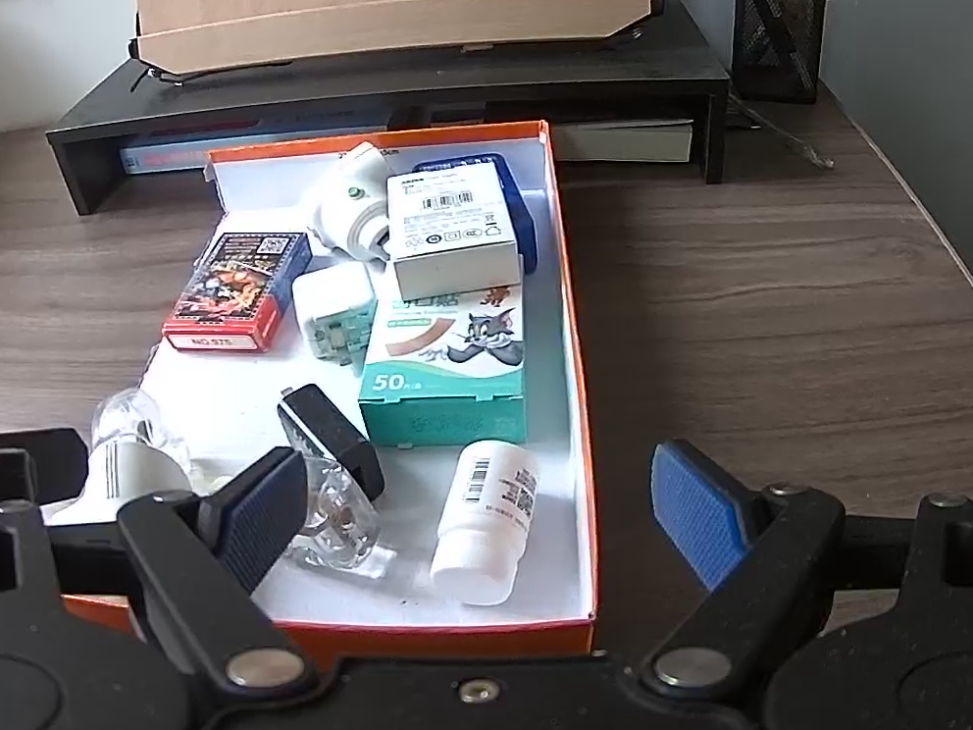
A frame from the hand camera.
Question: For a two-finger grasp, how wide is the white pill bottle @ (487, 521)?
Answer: 1.3 inches

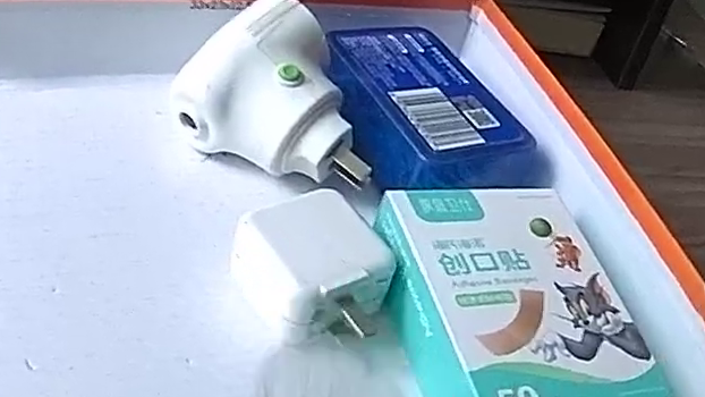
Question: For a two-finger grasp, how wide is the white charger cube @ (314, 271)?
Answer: 1.9 inches

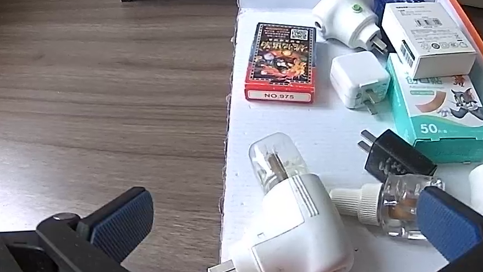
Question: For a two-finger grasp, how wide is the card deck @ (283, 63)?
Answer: 2.3 inches

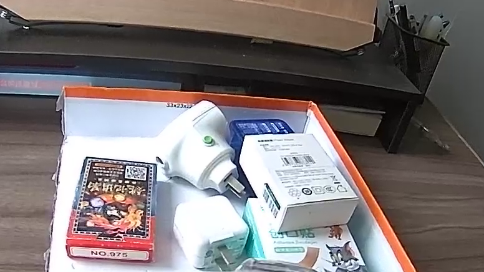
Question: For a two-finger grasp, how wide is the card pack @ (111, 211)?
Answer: 2.2 inches

